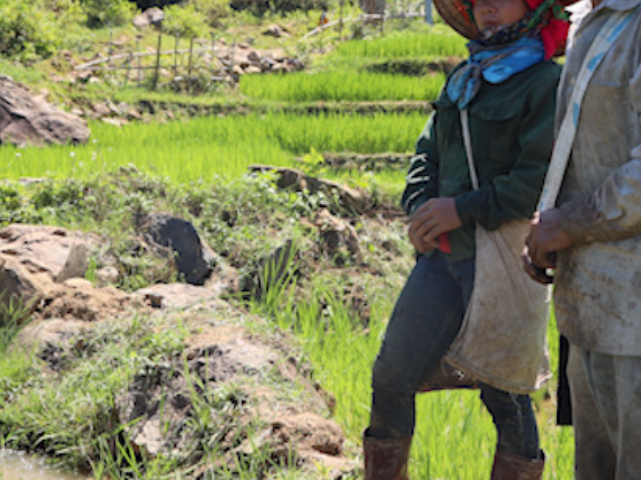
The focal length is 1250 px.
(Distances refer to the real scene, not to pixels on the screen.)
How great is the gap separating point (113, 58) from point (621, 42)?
64.6 feet

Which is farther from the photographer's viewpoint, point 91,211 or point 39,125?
point 39,125

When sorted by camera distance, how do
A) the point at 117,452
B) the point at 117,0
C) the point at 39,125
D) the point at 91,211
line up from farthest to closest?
the point at 117,0, the point at 39,125, the point at 91,211, the point at 117,452

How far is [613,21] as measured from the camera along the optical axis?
287 cm

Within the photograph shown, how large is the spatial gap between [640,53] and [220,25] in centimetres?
2881

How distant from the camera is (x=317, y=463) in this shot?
478cm

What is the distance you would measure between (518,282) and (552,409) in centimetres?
235

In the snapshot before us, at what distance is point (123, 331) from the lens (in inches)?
245

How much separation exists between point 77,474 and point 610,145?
11.1 ft

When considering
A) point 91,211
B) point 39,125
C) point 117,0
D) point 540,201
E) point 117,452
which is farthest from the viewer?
point 117,0

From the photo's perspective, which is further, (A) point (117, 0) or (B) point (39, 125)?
(A) point (117, 0)

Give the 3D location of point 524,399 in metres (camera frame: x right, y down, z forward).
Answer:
(0.57, 0.45, 3.68)

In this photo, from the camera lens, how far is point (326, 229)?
8256 mm

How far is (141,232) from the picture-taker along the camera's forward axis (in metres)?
8.00

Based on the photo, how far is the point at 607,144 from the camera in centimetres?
290

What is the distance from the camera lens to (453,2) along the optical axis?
369 centimetres

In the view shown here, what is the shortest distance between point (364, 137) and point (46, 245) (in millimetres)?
6116

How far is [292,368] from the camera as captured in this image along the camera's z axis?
5.72 meters

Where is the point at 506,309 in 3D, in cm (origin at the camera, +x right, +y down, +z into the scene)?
(48, 18, 341)

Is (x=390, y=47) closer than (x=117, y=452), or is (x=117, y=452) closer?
(x=117, y=452)

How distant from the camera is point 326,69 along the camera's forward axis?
20.4 meters

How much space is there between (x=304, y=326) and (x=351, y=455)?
1.60 metres

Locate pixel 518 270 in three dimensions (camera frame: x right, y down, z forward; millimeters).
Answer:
(514, 80, 3422)
